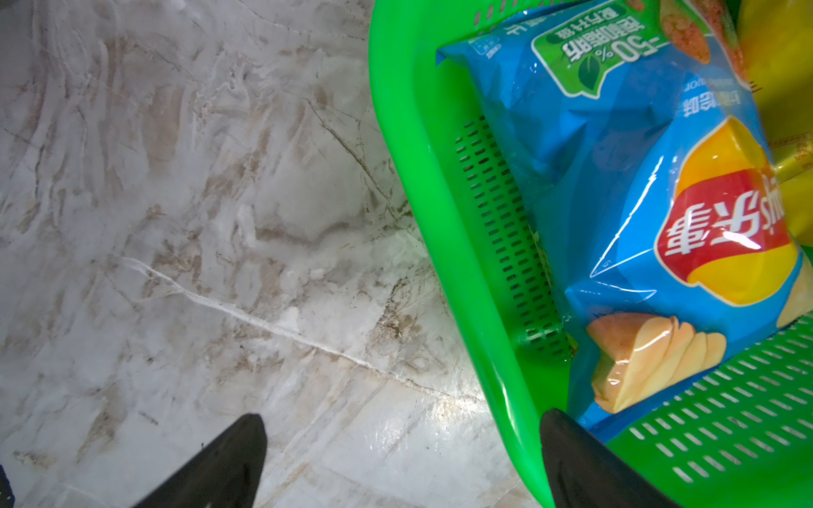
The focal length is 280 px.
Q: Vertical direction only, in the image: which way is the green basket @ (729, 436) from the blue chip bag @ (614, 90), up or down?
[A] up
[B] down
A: B
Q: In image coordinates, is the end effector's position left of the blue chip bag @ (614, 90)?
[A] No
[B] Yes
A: B
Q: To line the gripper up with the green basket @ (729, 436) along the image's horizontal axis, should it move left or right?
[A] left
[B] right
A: B
